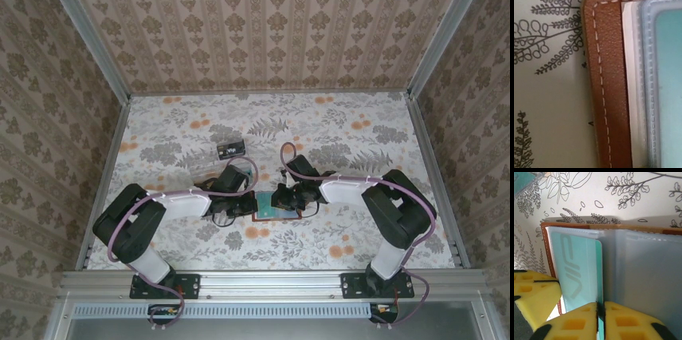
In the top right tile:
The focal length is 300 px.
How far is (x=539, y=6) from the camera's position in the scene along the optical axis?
0.07 meters

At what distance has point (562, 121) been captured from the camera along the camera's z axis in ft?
0.27

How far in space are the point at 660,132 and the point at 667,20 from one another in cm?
3.3

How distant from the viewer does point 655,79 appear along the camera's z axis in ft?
0.27

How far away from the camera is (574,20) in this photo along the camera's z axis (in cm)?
7.7

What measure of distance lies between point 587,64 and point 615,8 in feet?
0.05

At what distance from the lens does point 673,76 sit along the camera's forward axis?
8.2 cm

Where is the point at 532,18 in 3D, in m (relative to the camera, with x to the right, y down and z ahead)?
(-0.015, -0.016, 0.073)

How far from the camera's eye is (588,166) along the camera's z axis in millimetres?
89

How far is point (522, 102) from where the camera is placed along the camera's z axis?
3.04 inches

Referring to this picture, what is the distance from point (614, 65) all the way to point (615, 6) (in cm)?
1.5

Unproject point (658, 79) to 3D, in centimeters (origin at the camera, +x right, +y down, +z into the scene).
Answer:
(1.7, -0.1, 8.1)

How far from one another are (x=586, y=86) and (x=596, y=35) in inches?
0.60

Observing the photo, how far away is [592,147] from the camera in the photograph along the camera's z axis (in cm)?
8.8

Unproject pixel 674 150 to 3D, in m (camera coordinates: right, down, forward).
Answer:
(0.024, 0.020, 0.089)

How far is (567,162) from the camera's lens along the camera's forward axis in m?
0.09

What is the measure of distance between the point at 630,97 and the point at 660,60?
0.01 m
